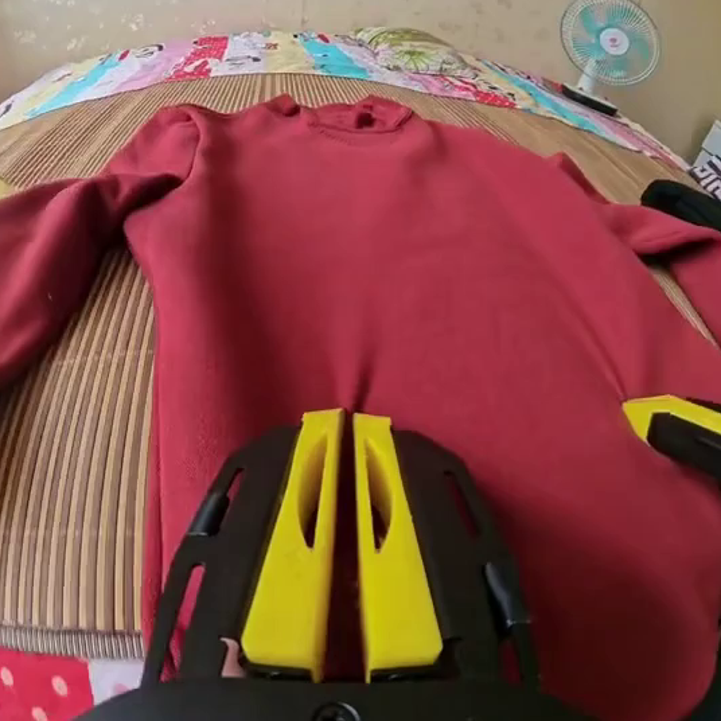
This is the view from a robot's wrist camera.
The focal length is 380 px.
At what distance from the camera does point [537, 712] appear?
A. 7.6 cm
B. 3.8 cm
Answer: B. 3.8 cm
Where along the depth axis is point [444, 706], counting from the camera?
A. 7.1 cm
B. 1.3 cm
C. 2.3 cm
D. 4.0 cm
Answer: D. 4.0 cm
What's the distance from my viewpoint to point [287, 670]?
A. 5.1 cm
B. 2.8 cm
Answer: A. 5.1 cm
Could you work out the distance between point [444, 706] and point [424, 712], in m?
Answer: 0.003 m
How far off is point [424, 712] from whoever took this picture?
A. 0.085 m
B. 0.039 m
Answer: B. 0.039 m
